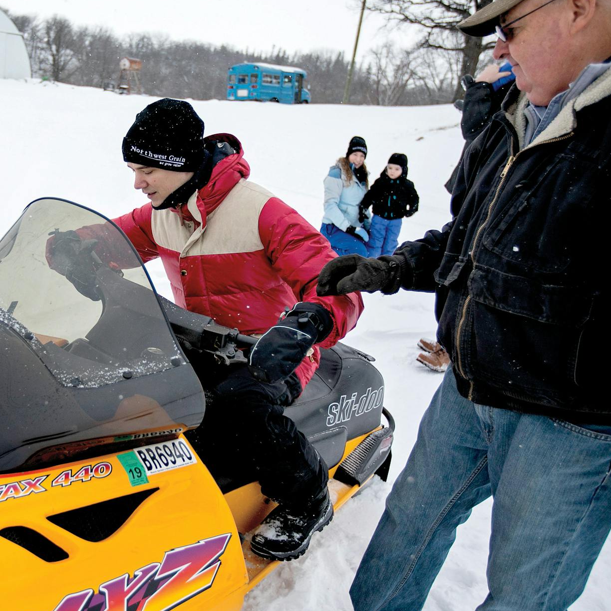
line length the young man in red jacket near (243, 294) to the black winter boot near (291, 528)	2 feet
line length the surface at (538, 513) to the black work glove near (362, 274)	2 feet
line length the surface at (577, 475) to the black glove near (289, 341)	2 feet
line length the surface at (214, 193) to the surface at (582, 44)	3 feet
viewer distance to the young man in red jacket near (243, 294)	7 feet
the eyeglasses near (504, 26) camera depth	5 feet
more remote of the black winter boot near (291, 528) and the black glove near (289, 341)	the black winter boot
